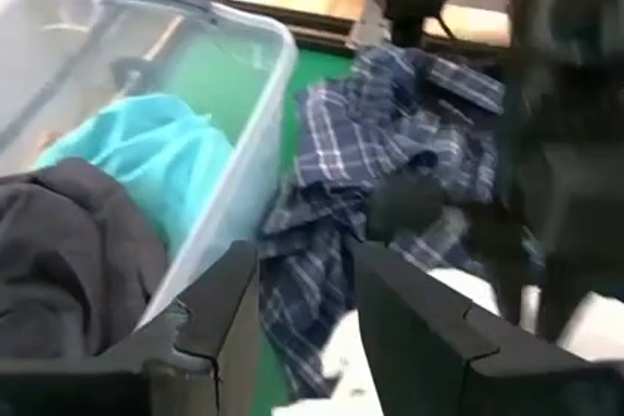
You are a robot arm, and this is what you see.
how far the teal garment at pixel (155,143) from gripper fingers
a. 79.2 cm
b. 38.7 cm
b
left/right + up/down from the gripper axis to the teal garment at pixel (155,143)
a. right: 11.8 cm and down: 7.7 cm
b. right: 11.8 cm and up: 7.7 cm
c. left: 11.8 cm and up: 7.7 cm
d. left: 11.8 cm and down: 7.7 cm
d
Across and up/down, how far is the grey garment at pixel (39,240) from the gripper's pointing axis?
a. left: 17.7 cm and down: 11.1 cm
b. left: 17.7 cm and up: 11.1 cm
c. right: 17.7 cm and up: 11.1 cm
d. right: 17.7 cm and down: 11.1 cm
a
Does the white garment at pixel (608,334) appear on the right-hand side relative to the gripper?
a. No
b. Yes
b
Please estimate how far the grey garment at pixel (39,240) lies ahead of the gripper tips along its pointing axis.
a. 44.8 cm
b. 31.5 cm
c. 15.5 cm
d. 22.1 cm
d
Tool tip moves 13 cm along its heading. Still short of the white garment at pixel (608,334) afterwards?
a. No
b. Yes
b
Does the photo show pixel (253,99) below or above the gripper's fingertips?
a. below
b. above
b
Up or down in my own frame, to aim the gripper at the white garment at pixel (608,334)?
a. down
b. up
a
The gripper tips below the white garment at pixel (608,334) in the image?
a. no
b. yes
a
